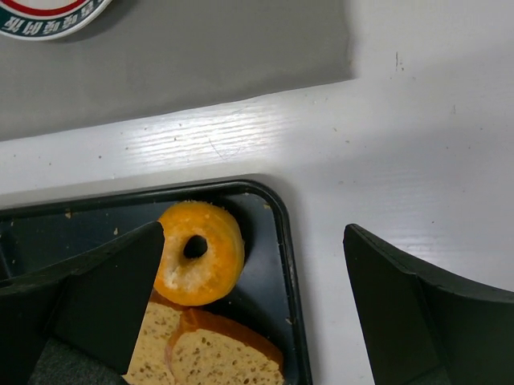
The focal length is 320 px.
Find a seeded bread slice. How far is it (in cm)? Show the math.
Position in the image: (211, 350)
Opposite edges: (167, 346), (275, 346)
Size in pixels = 275 - 167 = 108 px
Physical size ≈ 9.8 cm
Depth = focal length × physical size / size in pixels = 320 × 9.8 / 108 = 29.0 cm
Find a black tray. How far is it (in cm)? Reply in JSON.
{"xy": [42, 236], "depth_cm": 32.8}
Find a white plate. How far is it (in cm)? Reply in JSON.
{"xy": [26, 19], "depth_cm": 25.6}
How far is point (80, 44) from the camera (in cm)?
26.4
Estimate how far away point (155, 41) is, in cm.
25.1
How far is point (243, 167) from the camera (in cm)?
27.1
